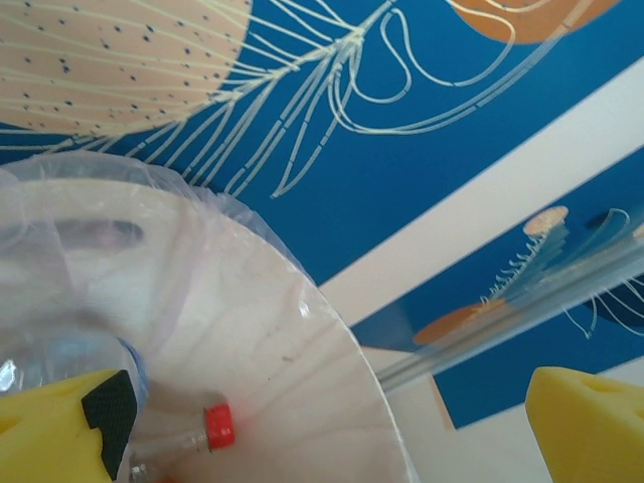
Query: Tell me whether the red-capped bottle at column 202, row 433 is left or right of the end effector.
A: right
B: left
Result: B
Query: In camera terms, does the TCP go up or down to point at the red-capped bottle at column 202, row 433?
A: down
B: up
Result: A
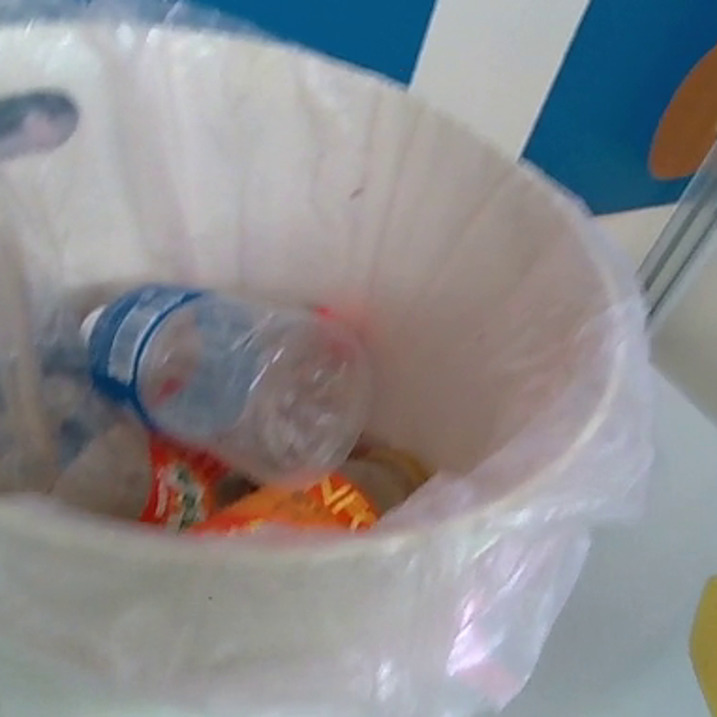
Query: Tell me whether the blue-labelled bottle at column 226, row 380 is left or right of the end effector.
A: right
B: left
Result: B
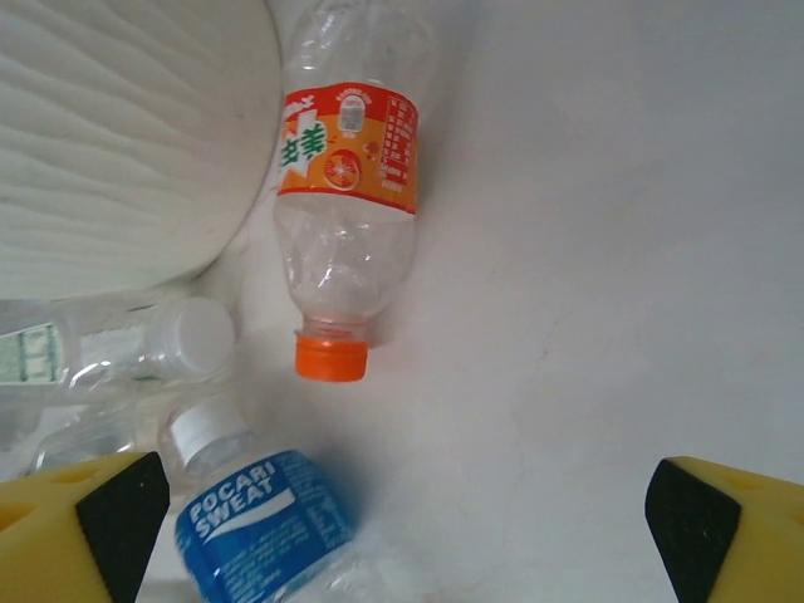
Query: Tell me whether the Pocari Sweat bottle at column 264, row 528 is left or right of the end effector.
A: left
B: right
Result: A
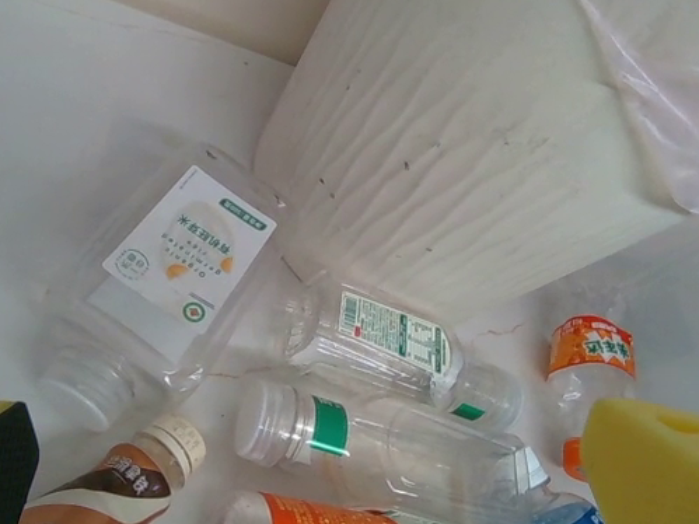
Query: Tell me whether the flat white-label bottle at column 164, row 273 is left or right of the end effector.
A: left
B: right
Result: A
